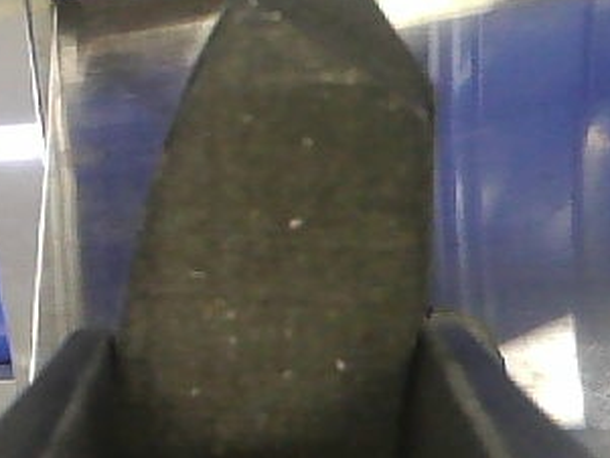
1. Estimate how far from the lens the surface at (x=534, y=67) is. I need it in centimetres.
Somewhere near 60.4 centimetres.
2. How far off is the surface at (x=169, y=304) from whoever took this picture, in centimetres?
11.1 centimetres or so.
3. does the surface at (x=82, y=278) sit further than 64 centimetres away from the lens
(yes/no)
no
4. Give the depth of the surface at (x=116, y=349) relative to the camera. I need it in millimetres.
I'd say 112 millimetres.
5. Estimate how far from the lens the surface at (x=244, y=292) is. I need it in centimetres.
Somewhere near 11.1 centimetres.
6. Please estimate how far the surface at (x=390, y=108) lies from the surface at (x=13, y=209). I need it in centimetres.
Around 65.1 centimetres, point to point.
